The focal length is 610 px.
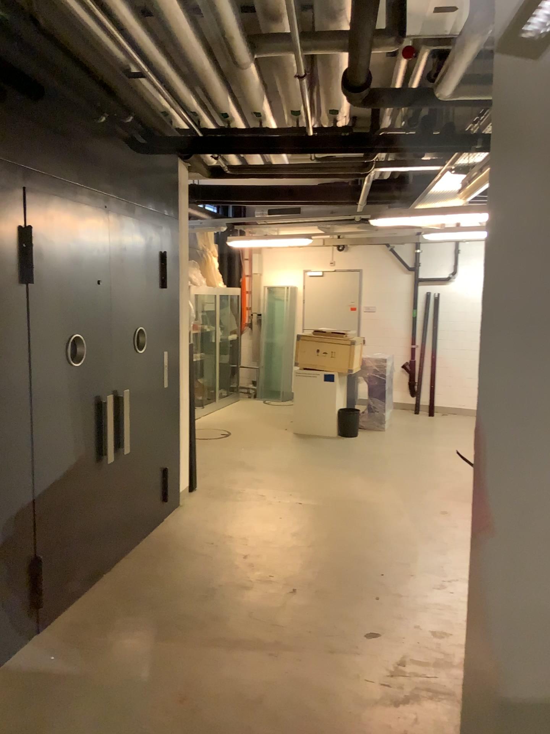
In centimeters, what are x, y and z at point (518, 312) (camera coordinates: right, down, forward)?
(30, -6, 76)

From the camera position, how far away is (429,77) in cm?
243

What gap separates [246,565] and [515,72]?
3.91m

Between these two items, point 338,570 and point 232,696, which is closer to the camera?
point 232,696

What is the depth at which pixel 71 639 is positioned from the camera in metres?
3.29

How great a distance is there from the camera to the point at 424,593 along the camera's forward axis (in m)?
3.88

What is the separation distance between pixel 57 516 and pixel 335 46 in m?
2.89

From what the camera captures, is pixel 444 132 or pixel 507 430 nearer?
pixel 507 430

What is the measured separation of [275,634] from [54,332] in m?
2.04

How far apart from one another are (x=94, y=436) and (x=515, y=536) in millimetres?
3647

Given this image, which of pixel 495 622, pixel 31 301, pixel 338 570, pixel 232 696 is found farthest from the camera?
pixel 338 570

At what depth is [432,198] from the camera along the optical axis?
2254mm

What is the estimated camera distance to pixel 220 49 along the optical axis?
283cm

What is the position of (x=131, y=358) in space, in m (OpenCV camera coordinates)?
(-1.06, 0.00, 4.55)

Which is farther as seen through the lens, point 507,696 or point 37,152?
point 37,152

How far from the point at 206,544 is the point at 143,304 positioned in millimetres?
1875

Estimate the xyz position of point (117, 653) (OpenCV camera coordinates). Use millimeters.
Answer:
(-814, 1532, 3174)

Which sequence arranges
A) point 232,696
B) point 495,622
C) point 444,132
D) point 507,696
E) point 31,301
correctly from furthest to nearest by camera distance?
point 31,301 → point 444,132 → point 495,622 → point 507,696 → point 232,696

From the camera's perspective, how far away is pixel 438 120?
7.38 feet

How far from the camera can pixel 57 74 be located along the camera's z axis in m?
2.36

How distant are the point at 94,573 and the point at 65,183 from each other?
8.70 feet

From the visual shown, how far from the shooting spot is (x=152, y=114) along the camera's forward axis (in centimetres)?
233

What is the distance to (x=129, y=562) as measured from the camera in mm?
4238
